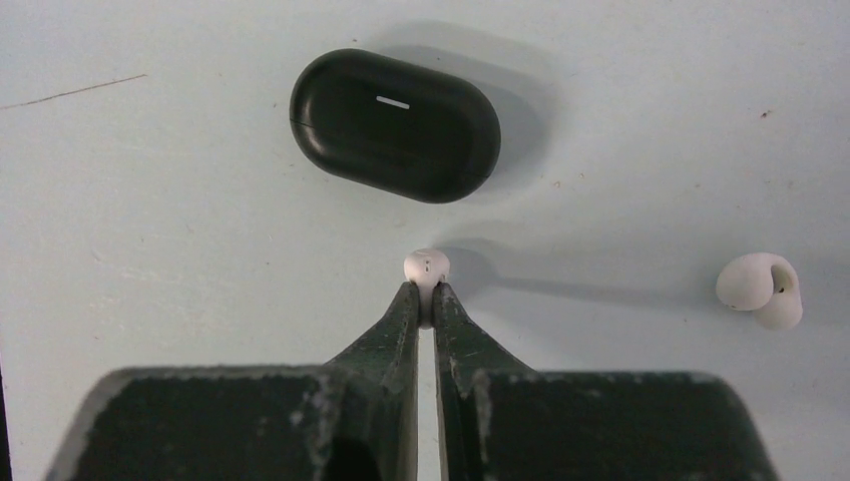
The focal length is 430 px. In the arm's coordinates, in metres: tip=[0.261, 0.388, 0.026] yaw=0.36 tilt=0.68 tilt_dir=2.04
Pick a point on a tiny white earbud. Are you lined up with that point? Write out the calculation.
Tiny white earbud: pixel (757, 280)
Going straight down, the gripper lands at: (429, 281)
Offset right in the image ≈ 0.108 m
Offset up in the image ≈ 0.006 m
Image right, in the arm's axes = (cos(yaw), sin(yaw)) = (cos(0.36), sin(0.36)) = (0.936, 0.352)
Image up, in the arm's axes = (-sin(yaw), cos(yaw)) = (-0.352, 0.936)
Move = offset right * image right + offset up * image up = 0.108 * (0.936, 0.352) + 0.006 * (-0.352, 0.936) = (0.099, 0.044) m
New position = tip + move = (0.261, 0.388) + (0.099, 0.044) = (0.360, 0.432) m
Length of the move = sqrt(0.099^2 + 0.044^2) = 0.108 m
Lined up (within 0.02 m)? 0.108 >= 0.02, so no
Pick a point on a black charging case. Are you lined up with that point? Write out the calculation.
Black charging case: pixel (394, 122)
Going straight down, the gripper lands at: (429, 281)
Offset right in the image ≈ -0.009 m
Offset up in the image ≈ 0.056 m
Image right, in the arm's axes = (cos(yaw), sin(yaw)) = (cos(0.36), sin(0.36)) = (0.936, 0.352)
Image up, in the arm's axes = (-sin(yaw), cos(yaw)) = (-0.352, 0.936)
Move = offset right * image right + offset up * image up = -0.009 * (0.936, 0.352) + 0.056 * (-0.352, 0.936) = (-0.028, 0.049) m
New position = tip + move = (0.261, 0.388) + (-0.028, 0.049) = (0.233, 0.437) m
Length of the move = sqrt((-0.028)^2 + 0.049^2) = 0.056 m
Lined up (within 0.02 m)? 0.056 >= 0.02, so no
